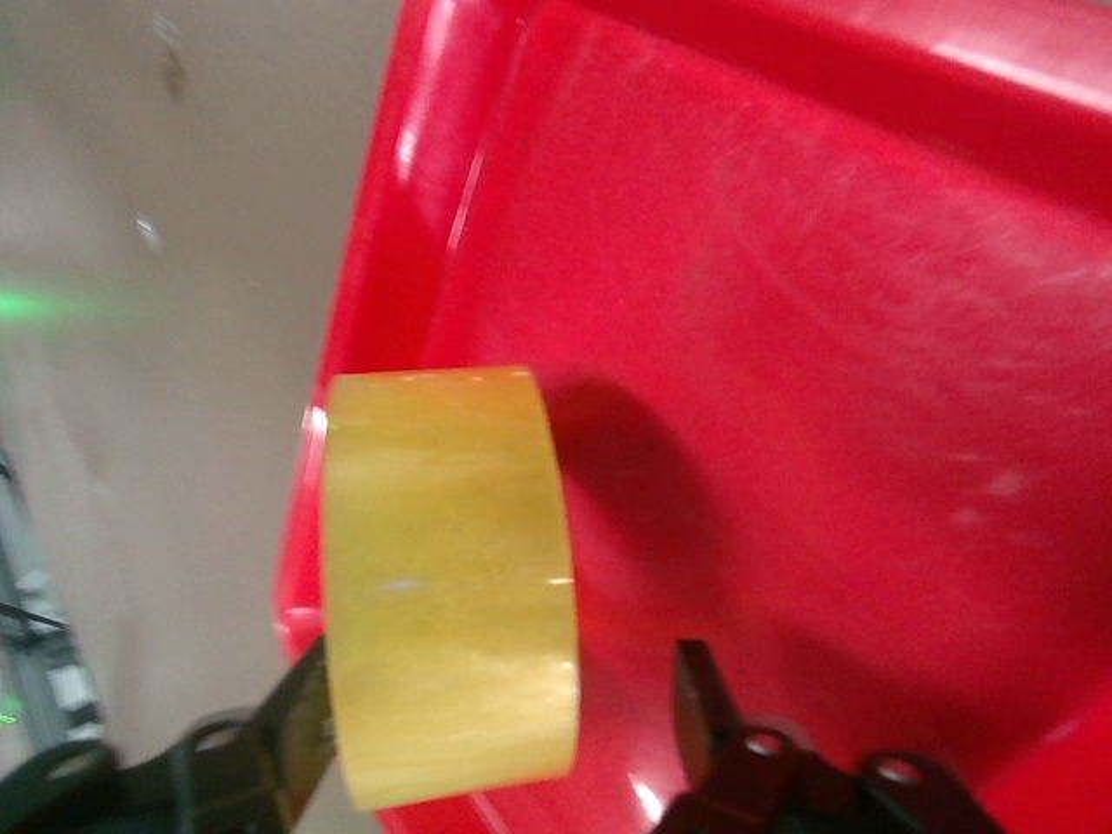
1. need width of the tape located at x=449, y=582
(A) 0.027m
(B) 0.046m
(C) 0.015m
(B) 0.046m
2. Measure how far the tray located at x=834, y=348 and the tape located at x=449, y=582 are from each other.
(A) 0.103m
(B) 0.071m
(A) 0.103m
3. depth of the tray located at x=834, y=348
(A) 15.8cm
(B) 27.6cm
(A) 15.8cm
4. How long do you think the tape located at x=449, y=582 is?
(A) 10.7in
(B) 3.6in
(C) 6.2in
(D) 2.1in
(B) 3.6in
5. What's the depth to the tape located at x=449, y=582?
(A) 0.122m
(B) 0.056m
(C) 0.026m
(A) 0.122m
